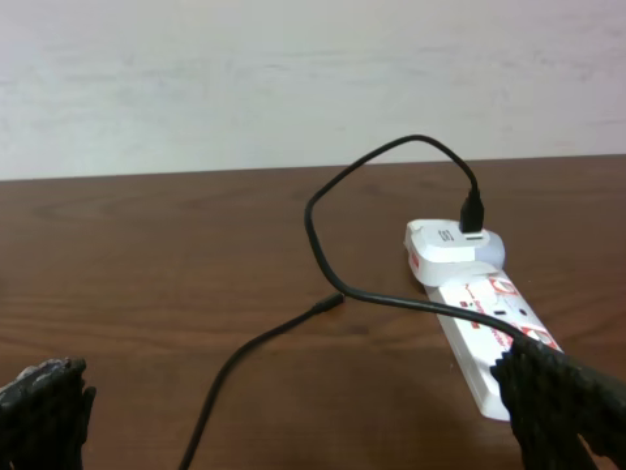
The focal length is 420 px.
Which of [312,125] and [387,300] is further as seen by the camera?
[312,125]

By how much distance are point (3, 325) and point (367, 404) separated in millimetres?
309

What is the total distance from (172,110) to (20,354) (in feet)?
1.20

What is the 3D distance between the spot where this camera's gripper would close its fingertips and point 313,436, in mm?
189

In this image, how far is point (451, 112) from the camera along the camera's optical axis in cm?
58.7

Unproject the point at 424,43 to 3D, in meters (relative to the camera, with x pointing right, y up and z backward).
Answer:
(0.139, 0.240, -0.540)

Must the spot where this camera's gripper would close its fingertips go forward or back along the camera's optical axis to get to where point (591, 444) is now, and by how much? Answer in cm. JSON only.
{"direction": "back", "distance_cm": 2.3}

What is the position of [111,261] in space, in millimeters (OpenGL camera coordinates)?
(-209, -28, -422)

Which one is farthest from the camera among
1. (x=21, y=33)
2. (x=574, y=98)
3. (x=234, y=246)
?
(x=574, y=98)

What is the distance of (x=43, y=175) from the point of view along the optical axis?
60.1cm

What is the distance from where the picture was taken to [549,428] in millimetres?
83

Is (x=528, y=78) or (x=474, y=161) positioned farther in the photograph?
(x=474, y=161)

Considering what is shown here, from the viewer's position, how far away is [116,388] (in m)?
0.29

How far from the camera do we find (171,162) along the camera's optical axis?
0.60 meters

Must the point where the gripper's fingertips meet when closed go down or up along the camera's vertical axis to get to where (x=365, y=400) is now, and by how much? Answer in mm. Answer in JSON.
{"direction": "down", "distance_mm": 75}

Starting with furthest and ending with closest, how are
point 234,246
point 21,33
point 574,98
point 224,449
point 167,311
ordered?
1. point 574,98
2. point 21,33
3. point 234,246
4. point 167,311
5. point 224,449

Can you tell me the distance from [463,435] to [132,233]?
0.38 metres

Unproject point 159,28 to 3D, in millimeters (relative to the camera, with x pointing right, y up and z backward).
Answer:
(-192, 258, -511)

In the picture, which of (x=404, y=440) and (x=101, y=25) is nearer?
(x=404, y=440)

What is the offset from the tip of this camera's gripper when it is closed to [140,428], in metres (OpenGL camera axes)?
(-0.103, -0.090, -0.168)

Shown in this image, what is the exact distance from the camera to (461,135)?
603 mm

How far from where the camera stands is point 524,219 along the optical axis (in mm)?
481

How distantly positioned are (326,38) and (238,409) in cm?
44.5

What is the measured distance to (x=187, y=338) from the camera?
1.084 ft

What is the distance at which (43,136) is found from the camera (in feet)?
1.87

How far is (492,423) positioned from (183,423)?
194 mm

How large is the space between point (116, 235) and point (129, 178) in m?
0.16
